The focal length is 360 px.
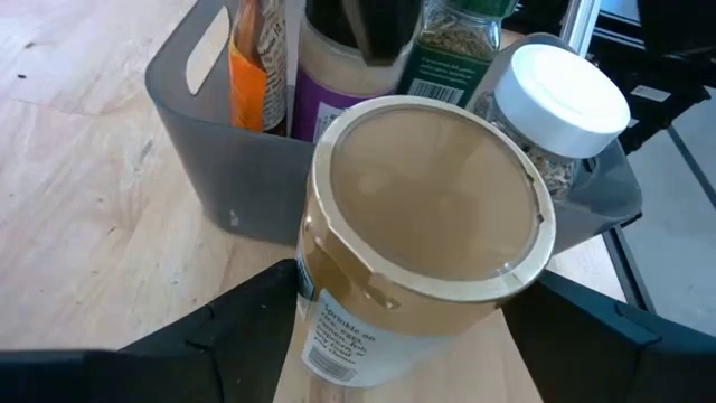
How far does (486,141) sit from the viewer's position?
0.09 meters

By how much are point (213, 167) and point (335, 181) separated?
0.08 metres

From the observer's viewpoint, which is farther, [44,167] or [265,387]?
[44,167]

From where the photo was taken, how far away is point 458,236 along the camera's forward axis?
0.08 metres

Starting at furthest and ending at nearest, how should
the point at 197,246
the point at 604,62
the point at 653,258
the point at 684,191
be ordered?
the point at 684,191, the point at 653,258, the point at 604,62, the point at 197,246

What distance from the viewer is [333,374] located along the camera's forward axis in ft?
0.40

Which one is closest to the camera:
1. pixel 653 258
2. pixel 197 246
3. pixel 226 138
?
pixel 226 138

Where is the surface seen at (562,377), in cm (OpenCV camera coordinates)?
(4.3, 3.7, 7.6)

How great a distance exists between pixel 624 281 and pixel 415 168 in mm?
214

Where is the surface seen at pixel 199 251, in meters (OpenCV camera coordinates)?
(-0.078, 0.022, 0.176)

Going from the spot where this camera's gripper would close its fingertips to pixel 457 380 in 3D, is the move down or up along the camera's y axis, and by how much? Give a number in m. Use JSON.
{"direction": "down", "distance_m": 0.062}

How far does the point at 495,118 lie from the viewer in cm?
12.8

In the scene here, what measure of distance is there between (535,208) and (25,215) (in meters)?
0.21

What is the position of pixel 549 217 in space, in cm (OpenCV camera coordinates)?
(4.2, 0.3, 8.1)

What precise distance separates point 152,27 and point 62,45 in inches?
2.28

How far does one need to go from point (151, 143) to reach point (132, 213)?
0.154 feet

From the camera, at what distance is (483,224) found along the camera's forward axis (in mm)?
82

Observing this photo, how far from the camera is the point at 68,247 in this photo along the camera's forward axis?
0.535 feet

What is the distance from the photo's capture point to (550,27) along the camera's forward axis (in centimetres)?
37.3

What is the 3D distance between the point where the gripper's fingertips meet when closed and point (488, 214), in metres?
0.04

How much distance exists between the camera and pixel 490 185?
8.8 cm

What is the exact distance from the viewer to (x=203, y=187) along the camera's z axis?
0.499 feet

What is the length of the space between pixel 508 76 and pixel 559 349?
0.288 ft

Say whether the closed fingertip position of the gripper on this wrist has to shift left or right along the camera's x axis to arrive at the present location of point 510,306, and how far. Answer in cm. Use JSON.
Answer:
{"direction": "right", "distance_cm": 3.0}

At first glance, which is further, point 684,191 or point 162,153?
point 684,191

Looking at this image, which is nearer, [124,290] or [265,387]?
[265,387]

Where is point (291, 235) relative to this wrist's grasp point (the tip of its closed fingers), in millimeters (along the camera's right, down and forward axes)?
(-44, -4, 68)
